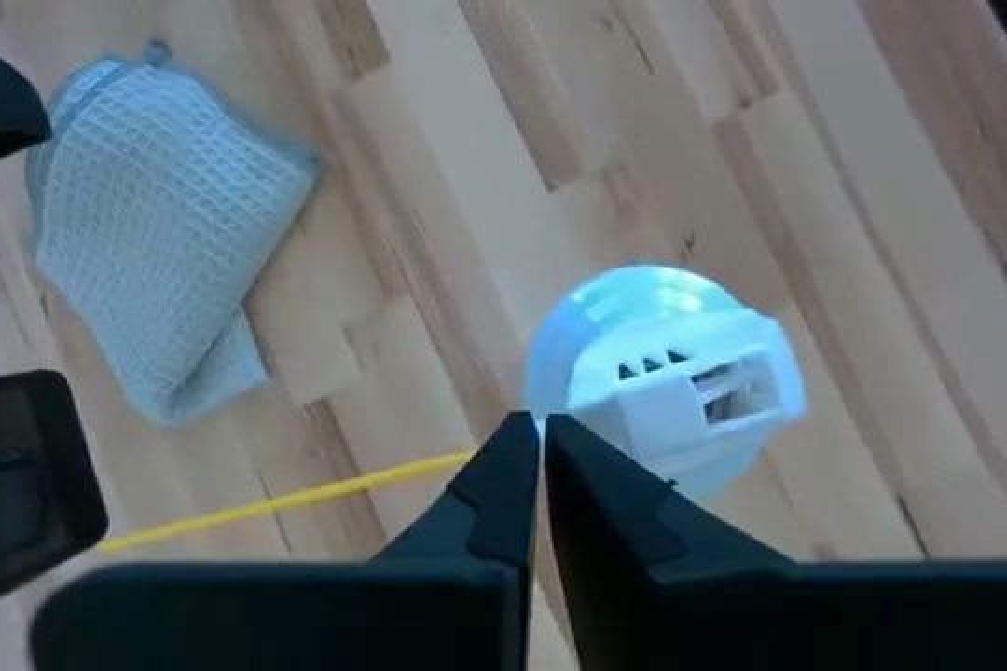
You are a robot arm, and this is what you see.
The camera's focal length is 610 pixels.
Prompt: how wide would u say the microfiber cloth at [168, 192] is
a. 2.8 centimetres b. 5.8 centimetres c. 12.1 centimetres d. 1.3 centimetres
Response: c. 12.1 centimetres

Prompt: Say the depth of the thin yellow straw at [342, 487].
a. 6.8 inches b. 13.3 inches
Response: b. 13.3 inches

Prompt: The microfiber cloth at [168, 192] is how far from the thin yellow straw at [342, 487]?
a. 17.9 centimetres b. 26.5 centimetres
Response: a. 17.9 centimetres

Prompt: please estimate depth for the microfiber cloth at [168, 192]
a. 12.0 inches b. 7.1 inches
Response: a. 12.0 inches

